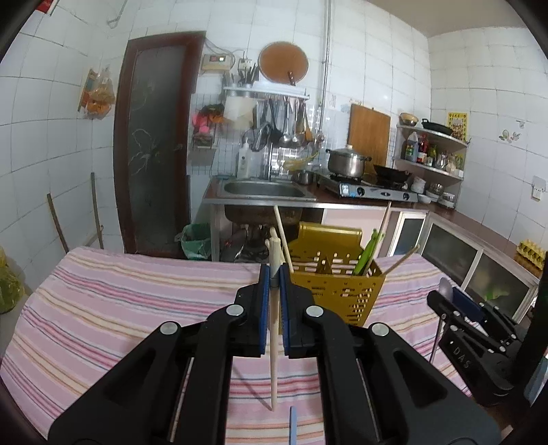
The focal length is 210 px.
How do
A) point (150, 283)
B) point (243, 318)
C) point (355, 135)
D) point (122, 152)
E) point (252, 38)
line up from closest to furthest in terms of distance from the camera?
point (243, 318), point (150, 283), point (252, 38), point (122, 152), point (355, 135)

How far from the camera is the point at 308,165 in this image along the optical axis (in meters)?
1.55

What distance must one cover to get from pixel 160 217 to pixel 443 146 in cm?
263.5

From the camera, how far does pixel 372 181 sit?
1.43 metres

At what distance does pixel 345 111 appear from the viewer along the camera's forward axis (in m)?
1.49

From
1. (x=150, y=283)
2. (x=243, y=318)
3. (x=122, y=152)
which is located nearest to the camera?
(x=243, y=318)

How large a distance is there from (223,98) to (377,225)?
53.72 inches

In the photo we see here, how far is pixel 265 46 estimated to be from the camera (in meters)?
1.18

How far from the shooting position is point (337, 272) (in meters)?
0.34

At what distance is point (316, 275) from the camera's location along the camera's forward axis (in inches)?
10.44

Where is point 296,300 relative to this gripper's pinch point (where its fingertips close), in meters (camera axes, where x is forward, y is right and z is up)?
(-0.046, 0.010, 0.000)

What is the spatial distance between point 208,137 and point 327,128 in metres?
0.90

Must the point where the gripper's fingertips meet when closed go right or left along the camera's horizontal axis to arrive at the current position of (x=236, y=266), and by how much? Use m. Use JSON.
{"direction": "left", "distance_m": 0.085}

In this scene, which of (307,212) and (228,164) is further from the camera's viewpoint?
(228,164)

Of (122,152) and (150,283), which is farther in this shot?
(122,152)

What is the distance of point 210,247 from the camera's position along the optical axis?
1.24 meters

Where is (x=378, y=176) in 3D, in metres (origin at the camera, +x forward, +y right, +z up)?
(1.441, 0.792, 0.316)

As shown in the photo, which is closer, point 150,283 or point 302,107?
point 150,283

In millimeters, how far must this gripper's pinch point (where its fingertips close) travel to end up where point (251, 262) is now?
1306

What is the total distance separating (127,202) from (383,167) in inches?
78.53

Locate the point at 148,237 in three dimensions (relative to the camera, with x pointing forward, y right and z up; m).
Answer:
(1.575, -1.066, -0.166)

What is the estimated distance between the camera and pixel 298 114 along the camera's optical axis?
1.39 meters

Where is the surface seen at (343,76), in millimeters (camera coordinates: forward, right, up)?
(1370, 562, 1154)

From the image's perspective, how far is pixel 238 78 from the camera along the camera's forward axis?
121.7 cm

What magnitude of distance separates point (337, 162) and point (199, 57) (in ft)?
4.08

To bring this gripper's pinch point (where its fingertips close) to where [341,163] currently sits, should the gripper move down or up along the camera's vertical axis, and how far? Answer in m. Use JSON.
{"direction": "up", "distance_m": 0.371}

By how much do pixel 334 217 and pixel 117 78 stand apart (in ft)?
6.16
